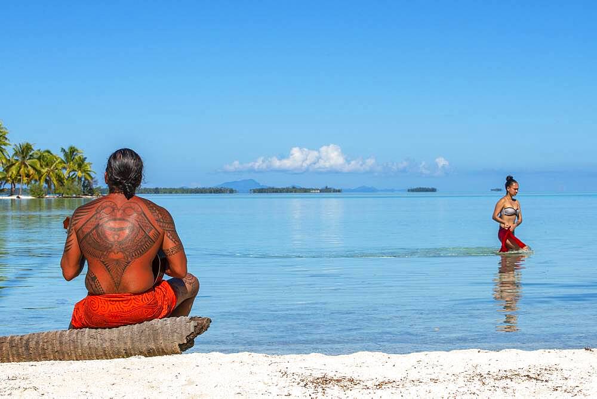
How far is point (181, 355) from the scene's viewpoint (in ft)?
19.9

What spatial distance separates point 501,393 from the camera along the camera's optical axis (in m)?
4.94

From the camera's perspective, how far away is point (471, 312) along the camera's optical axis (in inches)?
383

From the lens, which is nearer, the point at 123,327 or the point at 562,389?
the point at 562,389

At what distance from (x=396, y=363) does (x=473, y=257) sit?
13.4 m

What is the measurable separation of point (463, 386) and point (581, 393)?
0.80 meters

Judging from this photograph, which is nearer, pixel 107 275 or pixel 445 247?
pixel 107 275

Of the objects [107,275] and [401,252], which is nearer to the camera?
[107,275]

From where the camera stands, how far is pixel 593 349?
635cm

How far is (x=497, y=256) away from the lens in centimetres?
1858

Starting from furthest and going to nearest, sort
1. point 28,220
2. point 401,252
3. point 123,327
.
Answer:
point 28,220
point 401,252
point 123,327

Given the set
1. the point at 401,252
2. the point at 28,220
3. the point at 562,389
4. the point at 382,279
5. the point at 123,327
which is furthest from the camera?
the point at 28,220

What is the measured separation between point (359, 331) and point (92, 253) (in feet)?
12.7

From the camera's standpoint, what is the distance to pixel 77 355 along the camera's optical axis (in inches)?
235

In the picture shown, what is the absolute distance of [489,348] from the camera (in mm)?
7469

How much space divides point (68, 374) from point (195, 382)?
1052 millimetres

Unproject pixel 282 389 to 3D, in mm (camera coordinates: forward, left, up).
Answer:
(5121, 118, -1369)

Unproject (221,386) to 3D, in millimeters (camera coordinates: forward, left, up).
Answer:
(5184, 558, -1360)

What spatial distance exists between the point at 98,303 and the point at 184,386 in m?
1.18

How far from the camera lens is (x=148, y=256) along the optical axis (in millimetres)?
5812

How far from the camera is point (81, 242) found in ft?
18.9

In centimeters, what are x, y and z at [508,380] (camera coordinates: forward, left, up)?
(525, -155, -134)

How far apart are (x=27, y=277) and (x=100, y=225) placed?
359 inches
